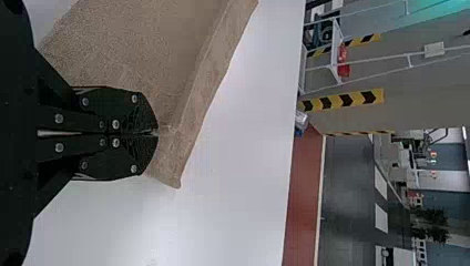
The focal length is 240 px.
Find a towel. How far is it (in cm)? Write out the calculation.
Pixel: (144, 61)
Edge pixels: (54, 24), (214, 93)
Apparent span = sqrt((214 - 54)**2 + (93 - 24)**2) = 174 px
Physical span ~ 19.8 cm
Depth = focal length * physical span / apparent span = 240 * 19.8 / 174 = 27.3 cm
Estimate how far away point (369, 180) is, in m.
5.479
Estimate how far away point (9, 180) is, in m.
0.100
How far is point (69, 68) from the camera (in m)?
0.224
